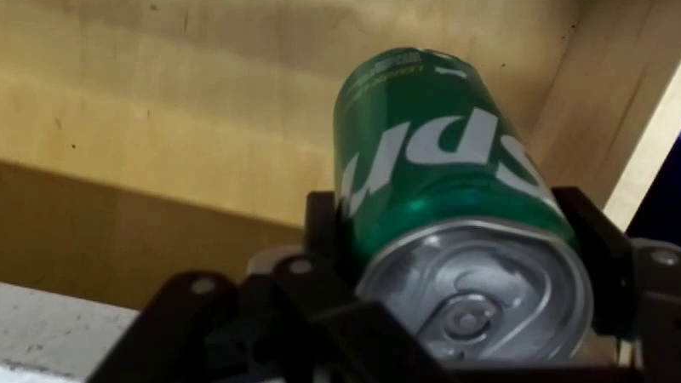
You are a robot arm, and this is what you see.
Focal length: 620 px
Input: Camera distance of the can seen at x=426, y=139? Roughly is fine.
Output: 15 cm
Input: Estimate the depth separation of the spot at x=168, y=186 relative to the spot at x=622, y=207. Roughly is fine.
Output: 11 cm
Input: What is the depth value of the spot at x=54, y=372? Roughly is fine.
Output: 20 cm
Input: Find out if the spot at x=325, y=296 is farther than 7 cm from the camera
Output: yes
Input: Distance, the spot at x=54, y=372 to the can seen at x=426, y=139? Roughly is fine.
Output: 14 cm
